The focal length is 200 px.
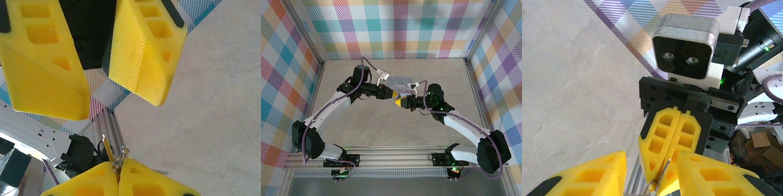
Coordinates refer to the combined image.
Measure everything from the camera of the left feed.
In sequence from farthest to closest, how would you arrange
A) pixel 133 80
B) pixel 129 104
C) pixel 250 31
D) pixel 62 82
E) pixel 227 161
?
pixel 129 104, pixel 250 31, pixel 227 161, pixel 133 80, pixel 62 82

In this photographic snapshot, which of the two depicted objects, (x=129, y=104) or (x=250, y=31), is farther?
(x=129, y=104)

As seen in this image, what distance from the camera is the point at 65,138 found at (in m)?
0.437

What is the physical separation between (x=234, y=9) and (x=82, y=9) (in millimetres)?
579

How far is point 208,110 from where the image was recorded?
42.6 centimetres

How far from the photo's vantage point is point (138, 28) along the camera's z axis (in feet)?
0.291

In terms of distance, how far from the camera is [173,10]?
102 millimetres

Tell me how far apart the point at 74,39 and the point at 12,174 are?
74.6cm

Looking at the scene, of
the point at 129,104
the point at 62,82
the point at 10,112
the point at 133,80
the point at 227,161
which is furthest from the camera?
the point at 129,104

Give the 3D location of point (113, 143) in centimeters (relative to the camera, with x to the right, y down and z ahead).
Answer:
(-5.0, 13.3, 58.9)

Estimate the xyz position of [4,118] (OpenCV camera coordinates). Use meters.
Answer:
(-0.244, 0.039, 0.372)

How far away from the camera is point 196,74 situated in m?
0.520

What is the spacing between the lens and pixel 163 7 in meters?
0.100

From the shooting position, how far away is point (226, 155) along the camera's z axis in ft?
1.124

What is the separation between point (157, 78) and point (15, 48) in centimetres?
5.2

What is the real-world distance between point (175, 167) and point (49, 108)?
0.370 meters

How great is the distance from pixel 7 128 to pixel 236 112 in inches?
16.77

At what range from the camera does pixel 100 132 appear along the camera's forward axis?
27.10 inches

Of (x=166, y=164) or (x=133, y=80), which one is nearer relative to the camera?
(x=133, y=80)

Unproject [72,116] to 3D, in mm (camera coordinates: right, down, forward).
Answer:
(-21, 7, 72)

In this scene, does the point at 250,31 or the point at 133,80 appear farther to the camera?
the point at 250,31

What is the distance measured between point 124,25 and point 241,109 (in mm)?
344

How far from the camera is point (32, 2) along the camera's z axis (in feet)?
0.249
